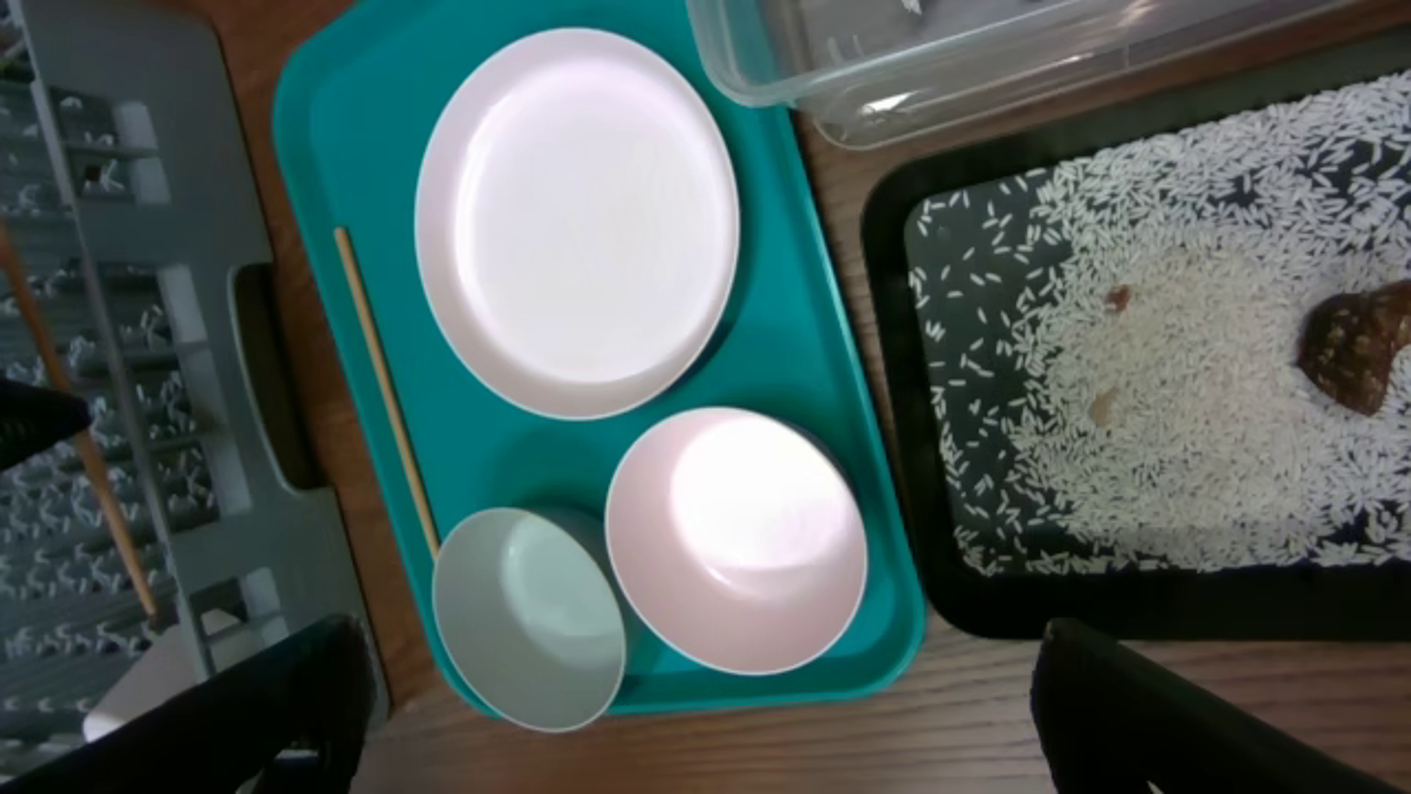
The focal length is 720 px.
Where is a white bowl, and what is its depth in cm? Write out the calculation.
Pixel: (737, 541)
Edges: (736, 411), (736, 671)
Size in the image = 671 − 411 = 260 px
Real size ≈ 12.4 cm
Depth = focal length × real size ÷ size in the image = 720 × 12.4 ÷ 260 = 34.3 cm
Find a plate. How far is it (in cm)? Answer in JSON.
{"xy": [576, 186], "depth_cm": 35.9}
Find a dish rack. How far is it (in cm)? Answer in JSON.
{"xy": [128, 201], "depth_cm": 40.0}
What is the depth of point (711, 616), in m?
0.350
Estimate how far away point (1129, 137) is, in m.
0.263
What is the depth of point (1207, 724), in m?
0.065
